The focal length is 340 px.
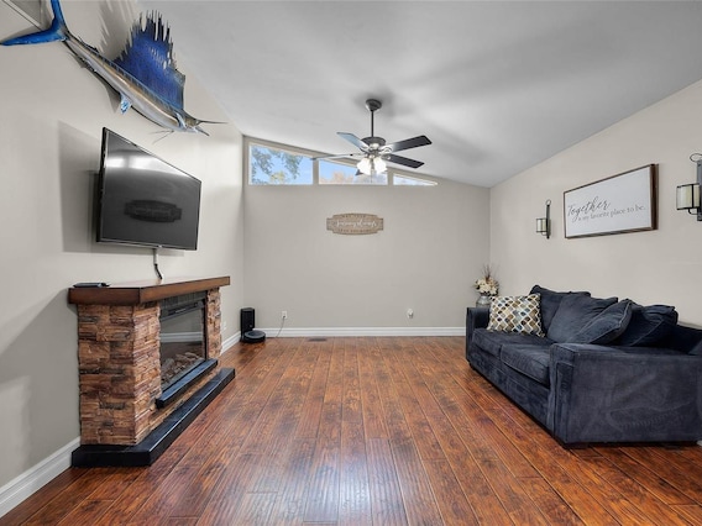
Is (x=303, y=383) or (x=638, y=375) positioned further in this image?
(x=303, y=383)

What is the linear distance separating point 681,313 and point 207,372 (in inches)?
149

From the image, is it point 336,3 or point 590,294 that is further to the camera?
point 590,294

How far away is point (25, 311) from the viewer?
1.74 metres

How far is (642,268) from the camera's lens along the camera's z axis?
2.68 m

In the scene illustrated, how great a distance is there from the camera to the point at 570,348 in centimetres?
222

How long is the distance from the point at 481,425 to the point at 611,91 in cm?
268

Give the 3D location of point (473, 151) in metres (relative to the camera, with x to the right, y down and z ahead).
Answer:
(1.51, -1.37, 4.11)

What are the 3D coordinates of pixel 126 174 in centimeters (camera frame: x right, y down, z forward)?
(-151, -60, 228)

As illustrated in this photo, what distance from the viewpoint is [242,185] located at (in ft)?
17.6

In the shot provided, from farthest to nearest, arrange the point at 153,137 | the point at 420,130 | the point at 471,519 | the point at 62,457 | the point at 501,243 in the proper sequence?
the point at 501,243 → the point at 420,130 → the point at 153,137 → the point at 62,457 → the point at 471,519

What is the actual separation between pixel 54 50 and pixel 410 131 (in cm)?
315

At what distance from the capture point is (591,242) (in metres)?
3.26

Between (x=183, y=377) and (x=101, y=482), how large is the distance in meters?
0.98

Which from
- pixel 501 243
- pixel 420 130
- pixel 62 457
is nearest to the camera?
pixel 62 457

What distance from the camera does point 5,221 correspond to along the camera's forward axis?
1.65m

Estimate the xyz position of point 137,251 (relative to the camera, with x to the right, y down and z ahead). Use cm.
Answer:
(-169, -9, 269)

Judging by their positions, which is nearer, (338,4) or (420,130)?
(338,4)

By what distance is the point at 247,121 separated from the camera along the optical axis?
473cm

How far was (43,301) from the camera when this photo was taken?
6.05ft

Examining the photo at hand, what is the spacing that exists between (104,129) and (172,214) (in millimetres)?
913

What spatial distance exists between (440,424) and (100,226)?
267 centimetres

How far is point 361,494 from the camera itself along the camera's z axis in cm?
174
